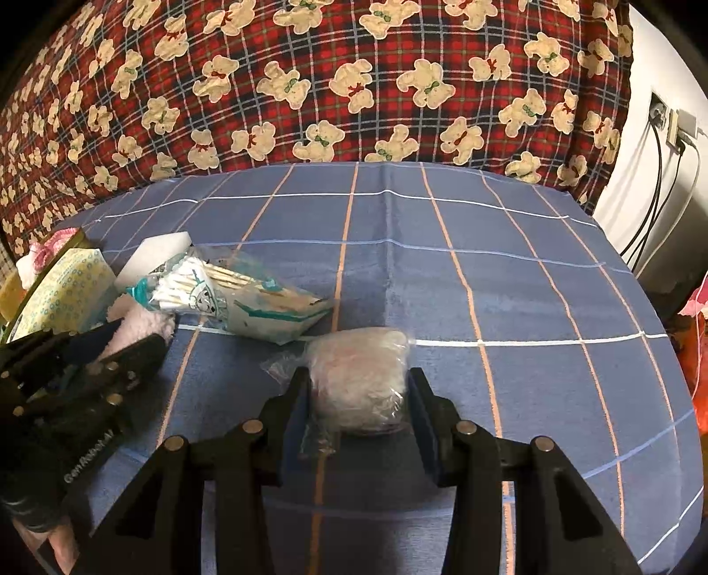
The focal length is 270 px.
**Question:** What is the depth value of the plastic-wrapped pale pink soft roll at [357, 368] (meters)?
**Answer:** 0.113 meters or so.

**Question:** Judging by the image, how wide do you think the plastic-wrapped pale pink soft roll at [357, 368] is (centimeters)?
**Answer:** 3.9 centimeters or so.

